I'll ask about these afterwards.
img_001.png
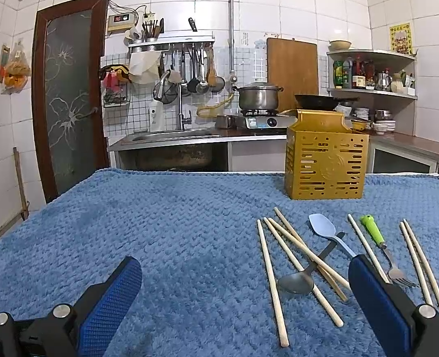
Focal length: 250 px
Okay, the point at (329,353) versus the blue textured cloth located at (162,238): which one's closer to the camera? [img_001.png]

The point at (329,353).

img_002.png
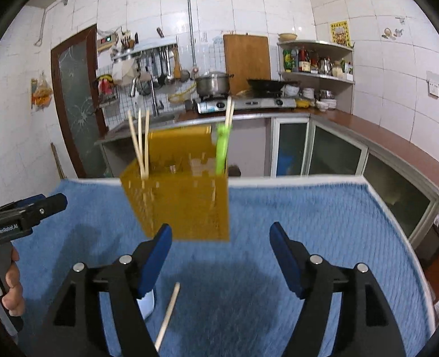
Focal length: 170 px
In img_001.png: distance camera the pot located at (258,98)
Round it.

It's 56 in away.

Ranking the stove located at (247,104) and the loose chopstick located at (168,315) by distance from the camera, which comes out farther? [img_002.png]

Looks like the stove.

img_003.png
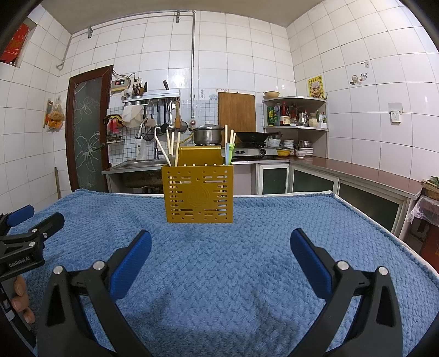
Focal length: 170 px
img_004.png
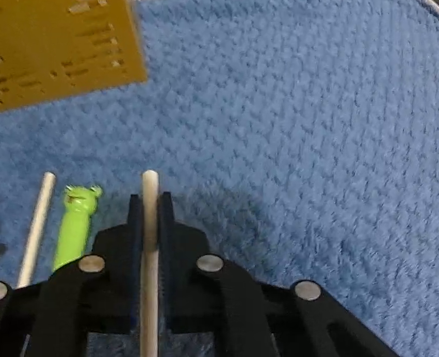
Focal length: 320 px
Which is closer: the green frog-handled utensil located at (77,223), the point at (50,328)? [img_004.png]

It looks like the point at (50,328) is nearer.

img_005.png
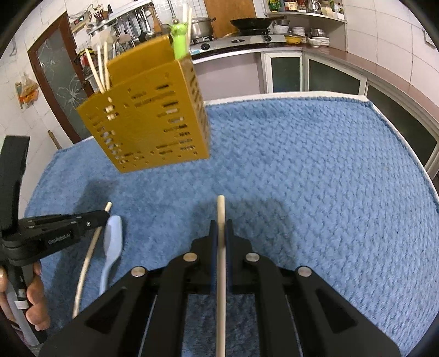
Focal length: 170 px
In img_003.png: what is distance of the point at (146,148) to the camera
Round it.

Approximately 62 in.

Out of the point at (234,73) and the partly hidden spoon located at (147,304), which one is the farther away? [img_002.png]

My answer is the point at (234,73).

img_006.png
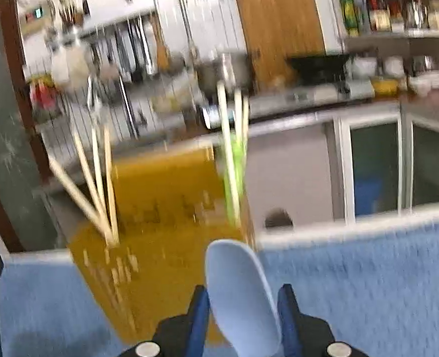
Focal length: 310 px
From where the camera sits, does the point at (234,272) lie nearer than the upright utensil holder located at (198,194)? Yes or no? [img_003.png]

Yes.

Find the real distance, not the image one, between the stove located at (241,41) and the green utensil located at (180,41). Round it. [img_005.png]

About 39 in.

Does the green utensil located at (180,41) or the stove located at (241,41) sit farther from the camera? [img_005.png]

That's the stove.

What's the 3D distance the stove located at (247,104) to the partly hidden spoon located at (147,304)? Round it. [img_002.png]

Somewhere around 45 in.

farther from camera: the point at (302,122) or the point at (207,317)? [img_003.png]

The point at (302,122) is deeper.

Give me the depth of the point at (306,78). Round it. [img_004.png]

That's 9 in.

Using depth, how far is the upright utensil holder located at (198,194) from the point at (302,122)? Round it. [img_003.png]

About 64 in, straight-line.

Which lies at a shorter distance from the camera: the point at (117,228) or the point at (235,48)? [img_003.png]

The point at (117,228).

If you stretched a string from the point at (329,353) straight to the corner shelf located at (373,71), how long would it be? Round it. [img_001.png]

Roughly 86 in.

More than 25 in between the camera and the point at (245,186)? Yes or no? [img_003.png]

Yes.

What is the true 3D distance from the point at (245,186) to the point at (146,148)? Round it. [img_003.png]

Looks like 41 in.

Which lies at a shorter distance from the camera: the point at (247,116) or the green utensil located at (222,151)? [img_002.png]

The green utensil located at (222,151) is nearer the lens.

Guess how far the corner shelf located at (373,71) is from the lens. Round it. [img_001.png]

66 in or so.

